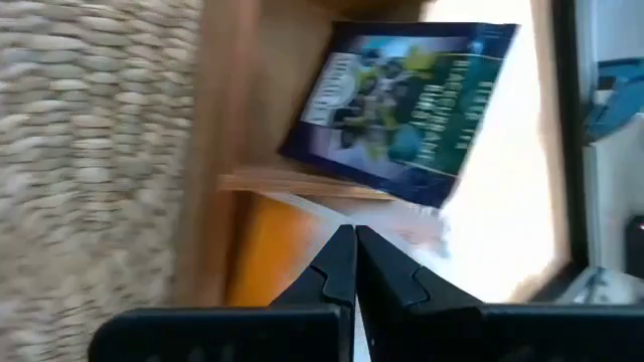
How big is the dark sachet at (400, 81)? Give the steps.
True span ≈ 6.4 cm
Edges: (363, 183), (423, 22)
Span in pixels = √((423 − 363)² + (183 − 22)²) = 172 px
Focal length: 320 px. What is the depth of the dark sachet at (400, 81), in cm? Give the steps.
Distance = focal length × true span / span in pixels = 320 × 6.4 / 172 = 11.9 cm
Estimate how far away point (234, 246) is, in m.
0.132
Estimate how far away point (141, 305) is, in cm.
13.2
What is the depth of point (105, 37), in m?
0.114
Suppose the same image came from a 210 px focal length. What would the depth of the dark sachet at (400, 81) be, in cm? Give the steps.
Distance = focal length × true span / span in pixels = 210 × 6.4 / 172 = 7.8 cm
